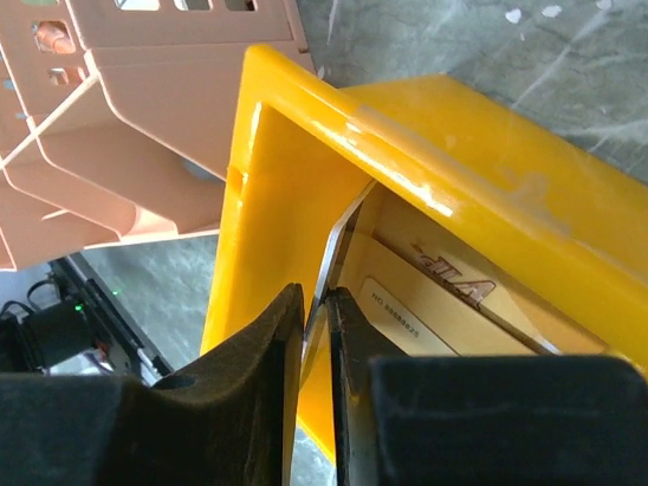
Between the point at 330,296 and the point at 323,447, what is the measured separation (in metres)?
0.107

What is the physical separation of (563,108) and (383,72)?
0.217 feet

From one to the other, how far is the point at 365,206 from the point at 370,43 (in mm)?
62

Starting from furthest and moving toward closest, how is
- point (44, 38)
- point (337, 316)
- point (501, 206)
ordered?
1. point (44, 38)
2. point (337, 316)
3. point (501, 206)

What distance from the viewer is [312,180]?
13.7 centimetres

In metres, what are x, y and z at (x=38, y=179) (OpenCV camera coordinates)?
(-0.161, -0.036, 0.264)

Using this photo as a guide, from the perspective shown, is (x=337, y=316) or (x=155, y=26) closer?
(x=337, y=316)

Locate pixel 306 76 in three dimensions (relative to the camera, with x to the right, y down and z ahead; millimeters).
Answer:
(-4, -35, 97)

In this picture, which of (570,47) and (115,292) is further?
(115,292)

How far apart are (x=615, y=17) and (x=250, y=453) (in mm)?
135

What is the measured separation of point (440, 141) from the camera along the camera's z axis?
10.7 cm

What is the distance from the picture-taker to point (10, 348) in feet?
1.488

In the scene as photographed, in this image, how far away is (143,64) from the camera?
0.474 ft

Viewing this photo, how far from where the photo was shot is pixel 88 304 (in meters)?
0.516

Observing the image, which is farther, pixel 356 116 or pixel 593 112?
pixel 593 112

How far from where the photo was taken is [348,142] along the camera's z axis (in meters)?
0.092

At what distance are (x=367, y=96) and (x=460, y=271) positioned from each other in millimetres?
73

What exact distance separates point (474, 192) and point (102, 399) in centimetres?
6.4

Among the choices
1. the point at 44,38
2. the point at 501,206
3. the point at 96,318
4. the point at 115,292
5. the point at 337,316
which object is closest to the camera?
the point at 501,206

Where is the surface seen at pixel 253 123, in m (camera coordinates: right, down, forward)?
(-0.017, -0.028, 0.110)

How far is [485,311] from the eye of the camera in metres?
0.157

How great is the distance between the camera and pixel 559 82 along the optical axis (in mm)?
132

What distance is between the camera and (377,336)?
0.098 meters
